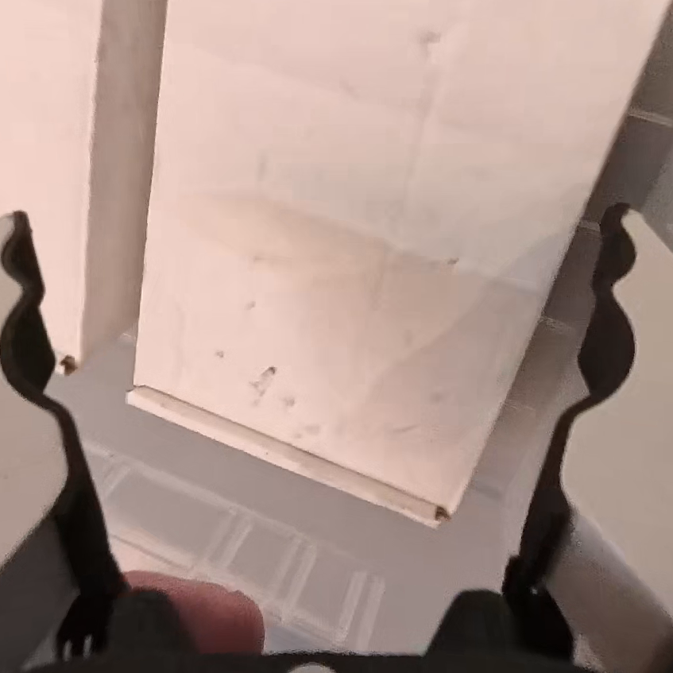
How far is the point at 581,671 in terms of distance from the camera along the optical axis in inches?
2.19

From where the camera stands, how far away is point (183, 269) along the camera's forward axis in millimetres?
176

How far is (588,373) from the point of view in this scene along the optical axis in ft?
0.35

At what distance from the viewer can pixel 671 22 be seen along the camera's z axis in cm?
16.0

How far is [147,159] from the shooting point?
185 mm

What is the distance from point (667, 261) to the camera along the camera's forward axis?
10.8cm

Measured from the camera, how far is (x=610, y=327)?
3.85 inches

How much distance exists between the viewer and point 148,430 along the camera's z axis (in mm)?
273

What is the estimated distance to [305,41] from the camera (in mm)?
137
